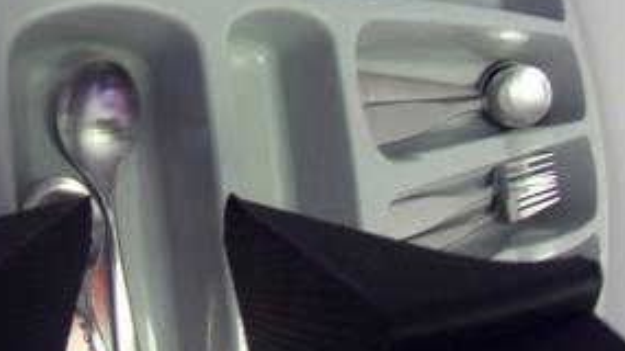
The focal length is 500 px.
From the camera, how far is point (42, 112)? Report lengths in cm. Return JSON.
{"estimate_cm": 14.1}
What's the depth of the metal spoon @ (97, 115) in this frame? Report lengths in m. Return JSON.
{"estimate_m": 0.143}
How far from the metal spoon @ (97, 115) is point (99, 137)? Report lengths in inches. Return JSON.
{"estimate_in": 0.3}
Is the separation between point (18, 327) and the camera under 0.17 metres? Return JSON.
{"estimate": true}
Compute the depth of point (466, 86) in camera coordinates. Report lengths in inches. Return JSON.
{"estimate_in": 11.7}
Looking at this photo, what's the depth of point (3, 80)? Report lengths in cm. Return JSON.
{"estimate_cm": 11.1}
